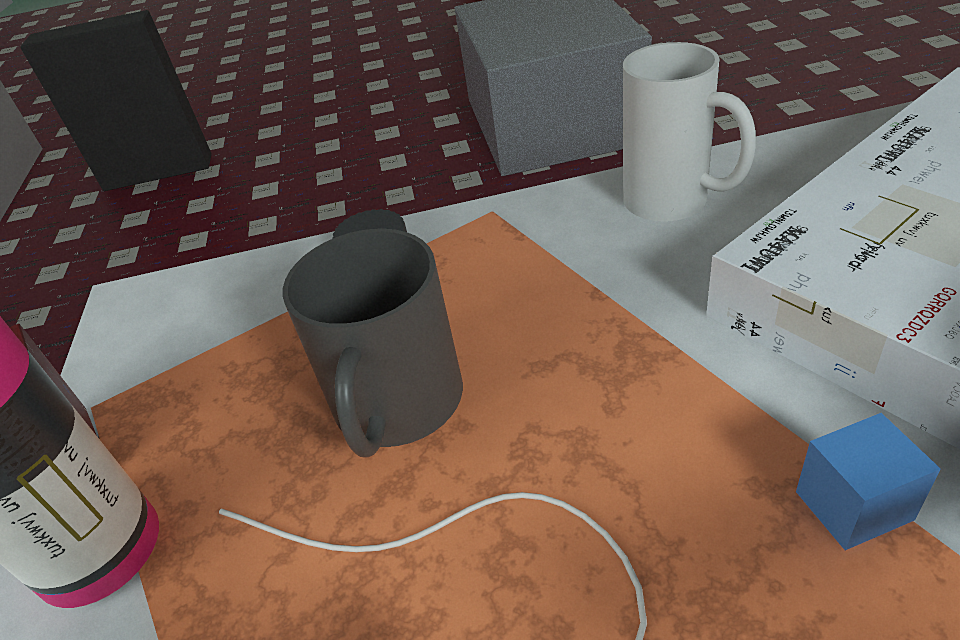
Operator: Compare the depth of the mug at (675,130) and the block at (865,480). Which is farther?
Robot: The mug.
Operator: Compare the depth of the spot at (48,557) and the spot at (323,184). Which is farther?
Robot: The spot at (323,184).
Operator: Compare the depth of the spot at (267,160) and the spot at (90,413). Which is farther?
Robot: The spot at (267,160).
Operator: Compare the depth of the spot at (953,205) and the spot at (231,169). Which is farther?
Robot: The spot at (231,169).
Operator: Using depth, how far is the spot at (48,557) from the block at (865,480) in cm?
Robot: 38.8 cm.
